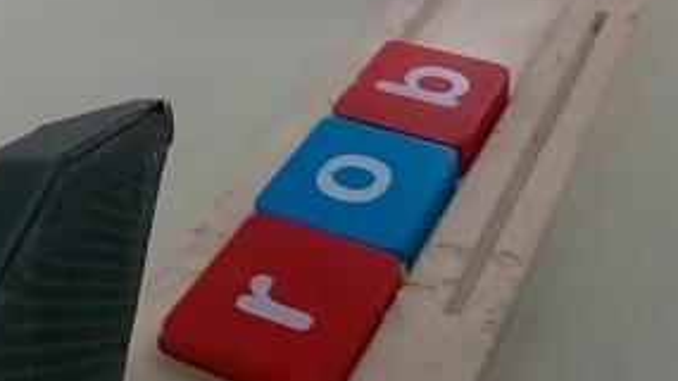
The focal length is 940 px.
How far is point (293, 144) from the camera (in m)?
0.212
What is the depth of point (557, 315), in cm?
18.3
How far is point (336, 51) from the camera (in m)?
0.254
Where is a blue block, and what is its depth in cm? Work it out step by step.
Pixel: (367, 184)
Opposite edges: (292, 157), (440, 210)
Size in pixels = sqrt((440 - 292)^2 + (210 - 157)^2) = 157 px
Real size: about 3.3 cm
Depth = focal length * real size / size in pixels = 940 * 3.3 / 157 = 19.8 cm
